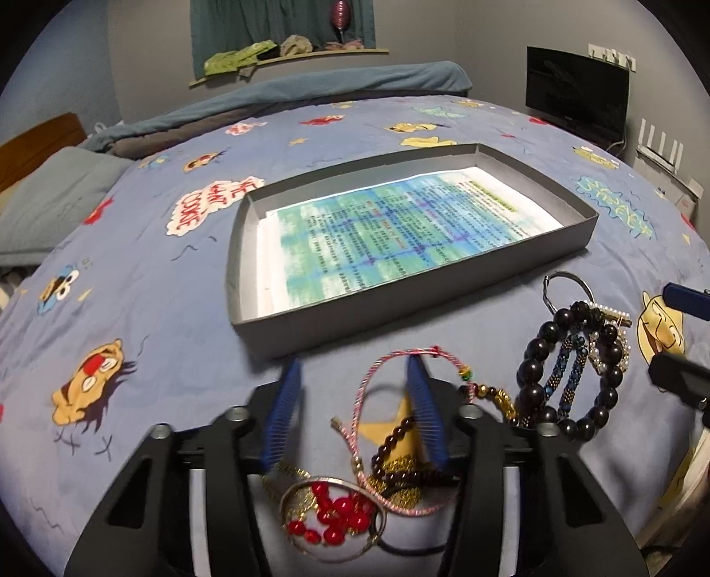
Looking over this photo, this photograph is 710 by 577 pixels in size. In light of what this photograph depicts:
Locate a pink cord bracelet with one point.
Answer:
[377, 386]

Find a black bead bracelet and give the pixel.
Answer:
(537, 368)

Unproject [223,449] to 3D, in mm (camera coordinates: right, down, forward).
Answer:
(-35, 42, 59)

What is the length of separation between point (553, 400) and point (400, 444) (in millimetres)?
89

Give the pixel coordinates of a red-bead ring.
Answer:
(337, 515)

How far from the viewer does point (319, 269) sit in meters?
0.204

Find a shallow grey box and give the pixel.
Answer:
(391, 310)

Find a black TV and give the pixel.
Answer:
(577, 102)

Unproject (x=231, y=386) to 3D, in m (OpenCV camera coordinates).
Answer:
(-0.072, 0.055, 0.142)

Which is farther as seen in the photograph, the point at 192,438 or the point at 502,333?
the point at 502,333

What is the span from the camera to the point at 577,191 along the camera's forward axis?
265mm

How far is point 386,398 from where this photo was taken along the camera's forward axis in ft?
0.425

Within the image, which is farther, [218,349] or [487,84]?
[487,84]

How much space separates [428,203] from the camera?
25.5 cm

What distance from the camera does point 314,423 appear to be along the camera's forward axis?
124 millimetres

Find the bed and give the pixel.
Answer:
[132,275]

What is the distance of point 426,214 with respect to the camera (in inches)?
9.54

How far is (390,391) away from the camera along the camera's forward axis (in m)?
0.132

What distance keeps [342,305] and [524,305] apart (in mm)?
119

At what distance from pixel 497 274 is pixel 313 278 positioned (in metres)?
0.127

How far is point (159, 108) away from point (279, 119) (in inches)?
66.18

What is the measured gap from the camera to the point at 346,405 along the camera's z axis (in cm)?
12.9

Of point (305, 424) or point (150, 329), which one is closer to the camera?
point (305, 424)
